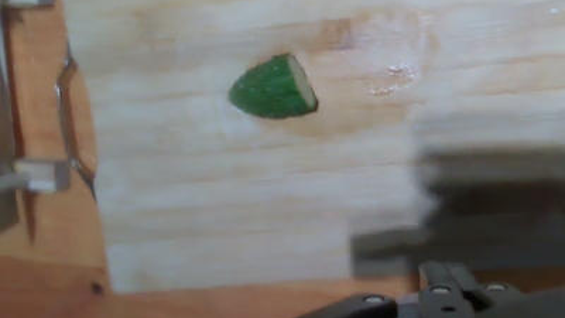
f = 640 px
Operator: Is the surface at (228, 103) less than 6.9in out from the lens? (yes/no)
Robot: no
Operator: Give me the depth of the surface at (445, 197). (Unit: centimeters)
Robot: around 40.1cm
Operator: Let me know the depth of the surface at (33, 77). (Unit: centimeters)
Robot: around 46.6cm
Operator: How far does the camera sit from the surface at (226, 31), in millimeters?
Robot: around 412mm
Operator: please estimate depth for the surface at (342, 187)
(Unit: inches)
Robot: around 16.3in
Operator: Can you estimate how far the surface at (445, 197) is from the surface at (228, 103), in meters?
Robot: around 0.153m
